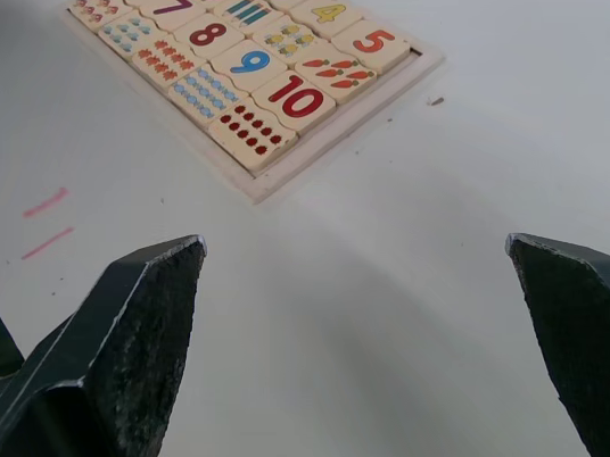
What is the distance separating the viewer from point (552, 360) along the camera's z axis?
8.4 cm

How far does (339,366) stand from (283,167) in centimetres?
8.9

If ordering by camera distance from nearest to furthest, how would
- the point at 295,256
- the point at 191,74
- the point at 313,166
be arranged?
1. the point at 295,256
2. the point at 313,166
3. the point at 191,74

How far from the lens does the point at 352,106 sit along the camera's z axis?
214 millimetres

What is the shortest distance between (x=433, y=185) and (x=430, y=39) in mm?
98

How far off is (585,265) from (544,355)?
0.02 metres

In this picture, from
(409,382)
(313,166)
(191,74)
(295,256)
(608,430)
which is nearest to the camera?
(608,430)

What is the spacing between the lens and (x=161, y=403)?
0.246ft

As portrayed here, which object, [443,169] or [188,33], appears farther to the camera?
[188,33]

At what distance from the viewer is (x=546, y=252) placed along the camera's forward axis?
0.09 m

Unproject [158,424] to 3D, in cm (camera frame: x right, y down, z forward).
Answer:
(-2.4, 3.2, 7.4)

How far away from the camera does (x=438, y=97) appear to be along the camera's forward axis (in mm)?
215

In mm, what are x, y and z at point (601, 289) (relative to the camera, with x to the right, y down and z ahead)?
(47, 10, 69)

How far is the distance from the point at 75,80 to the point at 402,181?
182 millimetres

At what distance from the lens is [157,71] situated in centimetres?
23.4

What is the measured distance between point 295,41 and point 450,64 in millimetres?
82

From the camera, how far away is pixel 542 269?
87 mm

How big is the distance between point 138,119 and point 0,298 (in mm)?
99

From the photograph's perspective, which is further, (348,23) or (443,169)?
(348,23)

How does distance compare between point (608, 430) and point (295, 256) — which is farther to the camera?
point (295, 256)

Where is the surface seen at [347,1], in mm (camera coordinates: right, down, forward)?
(25, -131, 257)

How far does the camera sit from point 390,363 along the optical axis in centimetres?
15.0

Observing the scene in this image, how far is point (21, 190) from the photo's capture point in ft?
0.66
